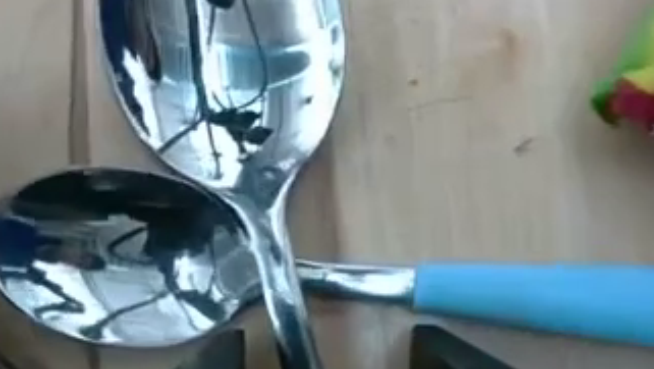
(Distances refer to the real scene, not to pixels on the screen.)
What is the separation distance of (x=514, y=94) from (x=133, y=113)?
68 millimetres

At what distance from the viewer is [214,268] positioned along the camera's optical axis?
10.6cm

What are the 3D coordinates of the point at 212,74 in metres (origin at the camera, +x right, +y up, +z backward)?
(-0.019, 0.018, -0.108)

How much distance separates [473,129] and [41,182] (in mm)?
75

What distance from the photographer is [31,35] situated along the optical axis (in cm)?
12.0

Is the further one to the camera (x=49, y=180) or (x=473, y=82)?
(x=473, y=82)

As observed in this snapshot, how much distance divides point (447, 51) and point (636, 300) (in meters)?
0.054

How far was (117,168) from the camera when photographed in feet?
0.347

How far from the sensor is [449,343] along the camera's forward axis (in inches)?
3.84

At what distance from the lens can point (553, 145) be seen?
0.403 ft

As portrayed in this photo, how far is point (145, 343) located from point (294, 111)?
0.148ft

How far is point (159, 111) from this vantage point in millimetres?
107

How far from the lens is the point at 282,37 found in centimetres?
11.0

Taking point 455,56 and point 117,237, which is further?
point 455,56

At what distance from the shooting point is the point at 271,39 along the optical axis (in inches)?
4.34

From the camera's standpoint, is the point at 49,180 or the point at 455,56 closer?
the point at 49,180

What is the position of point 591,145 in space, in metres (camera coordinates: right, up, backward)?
(0.047, 0.007, -0.124)

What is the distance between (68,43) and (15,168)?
0.99 inches

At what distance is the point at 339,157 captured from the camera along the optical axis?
119 millimetres

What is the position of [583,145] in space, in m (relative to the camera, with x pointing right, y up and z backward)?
(0.046, 0.007, -0.123)

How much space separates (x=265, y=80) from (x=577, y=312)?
6.3cm
